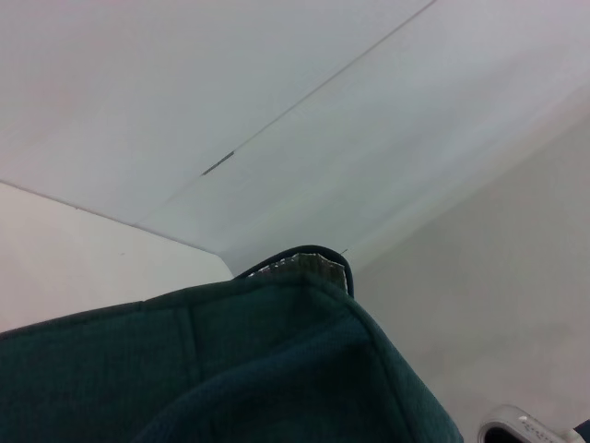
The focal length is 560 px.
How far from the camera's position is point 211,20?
16.82 inches

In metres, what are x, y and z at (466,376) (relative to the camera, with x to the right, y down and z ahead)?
(0.443, 0.382, 1.420)

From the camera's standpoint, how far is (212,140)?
57.8 cm

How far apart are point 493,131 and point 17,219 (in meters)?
0.870

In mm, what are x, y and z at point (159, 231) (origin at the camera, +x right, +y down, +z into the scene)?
(-162, 9, 705)

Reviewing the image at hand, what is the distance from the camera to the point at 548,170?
4.623 ft

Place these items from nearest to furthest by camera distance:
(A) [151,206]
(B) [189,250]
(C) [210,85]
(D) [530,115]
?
(C) [210,85] → (A) [151,206] → (B) [189,250] → (D) [530,115]

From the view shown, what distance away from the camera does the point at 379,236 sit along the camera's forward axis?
1355mm

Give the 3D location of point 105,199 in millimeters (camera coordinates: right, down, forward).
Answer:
(-187, -25, 574)

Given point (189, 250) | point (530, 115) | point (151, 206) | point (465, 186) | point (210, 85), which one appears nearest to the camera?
point (210, 85)

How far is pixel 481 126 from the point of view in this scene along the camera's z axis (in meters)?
1.000

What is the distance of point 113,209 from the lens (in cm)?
60.0

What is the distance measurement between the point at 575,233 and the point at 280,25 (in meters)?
1.159

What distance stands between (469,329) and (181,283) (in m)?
0.964

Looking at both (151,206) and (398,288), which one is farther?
(398,288)

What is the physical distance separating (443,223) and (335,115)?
35.06 inches

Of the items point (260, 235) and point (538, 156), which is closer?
point (260, 235)

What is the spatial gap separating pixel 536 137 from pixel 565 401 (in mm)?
627

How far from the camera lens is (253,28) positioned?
1.505 ft

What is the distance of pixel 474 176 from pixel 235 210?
29.09 inches

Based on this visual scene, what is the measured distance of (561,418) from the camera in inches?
52.86

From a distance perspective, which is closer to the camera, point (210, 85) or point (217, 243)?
point (210, 85)

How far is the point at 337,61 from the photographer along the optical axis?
56.7cm
